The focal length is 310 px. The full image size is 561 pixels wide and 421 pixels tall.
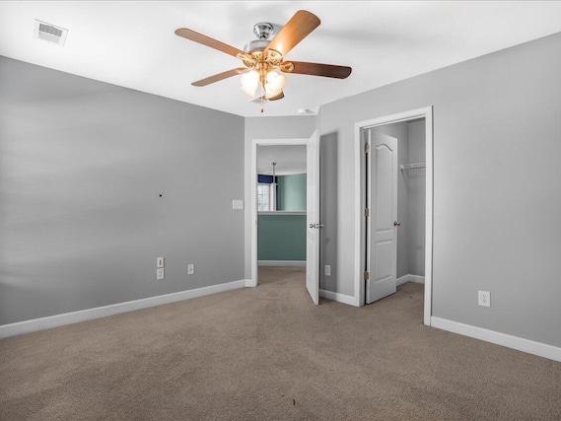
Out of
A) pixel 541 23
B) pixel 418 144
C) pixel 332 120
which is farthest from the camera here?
pixel 418 144

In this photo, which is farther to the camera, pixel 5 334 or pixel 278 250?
pixel 278 250

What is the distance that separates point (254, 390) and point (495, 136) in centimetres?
269

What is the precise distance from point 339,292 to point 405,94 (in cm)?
230

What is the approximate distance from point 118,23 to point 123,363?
94.7 inches

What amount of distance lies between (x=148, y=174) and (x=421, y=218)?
3.85 meters

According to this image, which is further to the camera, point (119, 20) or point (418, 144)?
point (418, 144)

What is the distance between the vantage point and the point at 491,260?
2.69 meters

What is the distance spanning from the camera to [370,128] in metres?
3.59

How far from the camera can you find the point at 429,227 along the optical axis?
3.04 meters

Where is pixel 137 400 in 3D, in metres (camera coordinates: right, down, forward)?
(-0.83, 1.10, 1.78)

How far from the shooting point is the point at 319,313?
336cm

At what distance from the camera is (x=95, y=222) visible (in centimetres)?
308

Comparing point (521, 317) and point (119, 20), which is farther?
point (521, 317)

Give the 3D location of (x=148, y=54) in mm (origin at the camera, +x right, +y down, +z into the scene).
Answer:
(-1115, -1311, 2597)

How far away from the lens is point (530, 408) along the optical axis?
71.3 inches

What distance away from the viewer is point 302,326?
2.95 m

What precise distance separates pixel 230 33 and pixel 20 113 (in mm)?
1990

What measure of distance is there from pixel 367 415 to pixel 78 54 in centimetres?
336

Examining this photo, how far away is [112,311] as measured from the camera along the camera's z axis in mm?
3192

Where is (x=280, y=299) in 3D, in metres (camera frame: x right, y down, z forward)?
(-0.01, 1.09, 3.86)

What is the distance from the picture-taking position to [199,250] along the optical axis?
392 cm

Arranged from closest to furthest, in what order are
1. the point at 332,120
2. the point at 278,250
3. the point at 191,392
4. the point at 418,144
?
1. the point at 191,392
2. the point at 332,120
3. the point at 418,144
4. the point at 278,250
